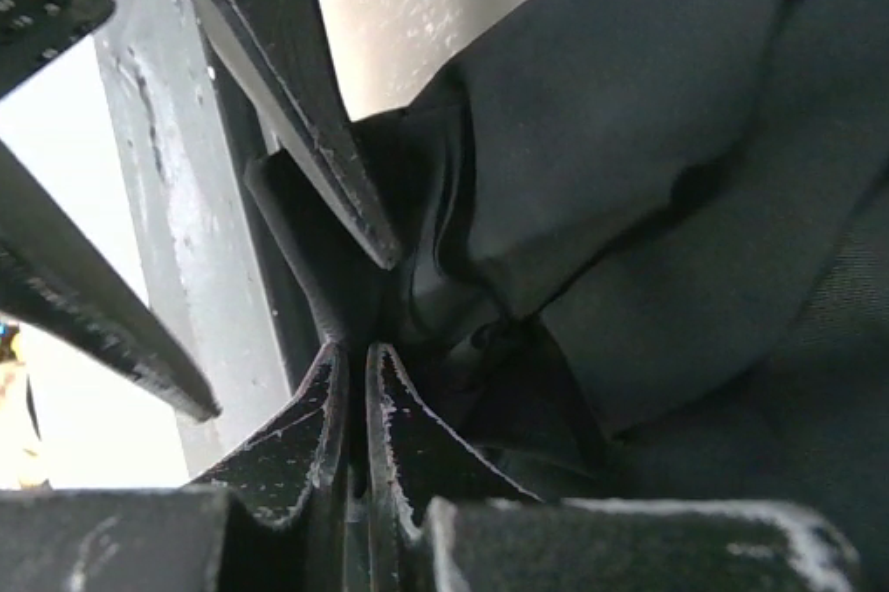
Q: Is the fingertip distance to the dark cloth at column 694, row 191 shorter than 1 inch? Answer yes or no.
A: no
